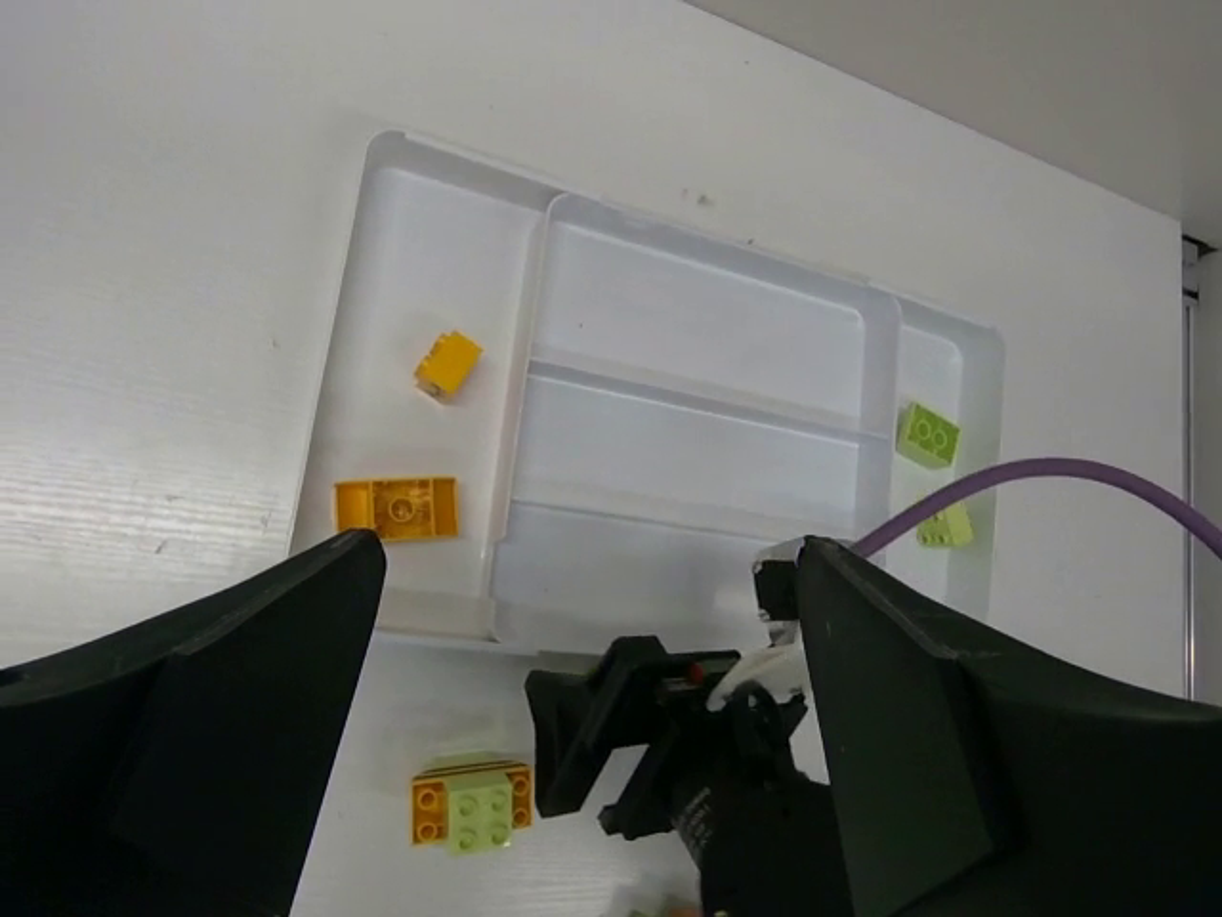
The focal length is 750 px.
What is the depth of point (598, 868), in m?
0.445
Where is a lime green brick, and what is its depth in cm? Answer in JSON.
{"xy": [927, 440], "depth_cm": 54.4}
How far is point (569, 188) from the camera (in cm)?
44.8
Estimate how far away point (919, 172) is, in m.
0.597
